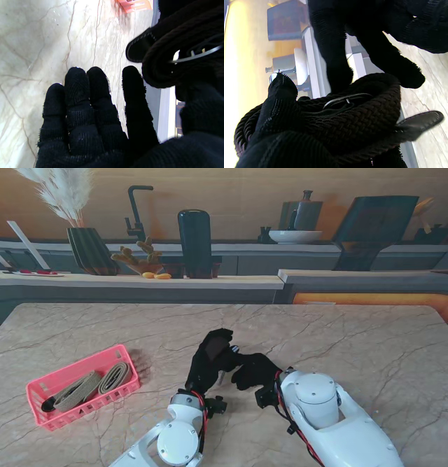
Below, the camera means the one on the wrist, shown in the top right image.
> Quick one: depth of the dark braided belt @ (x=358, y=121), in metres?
0.074 m
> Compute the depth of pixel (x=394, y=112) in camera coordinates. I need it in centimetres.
8.2 cm
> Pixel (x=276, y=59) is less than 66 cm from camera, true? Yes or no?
yes
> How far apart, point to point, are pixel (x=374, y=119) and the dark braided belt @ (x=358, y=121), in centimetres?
1.0 cm
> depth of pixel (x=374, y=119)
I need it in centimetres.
7.6 cm
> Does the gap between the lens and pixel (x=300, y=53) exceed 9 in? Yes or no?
yes
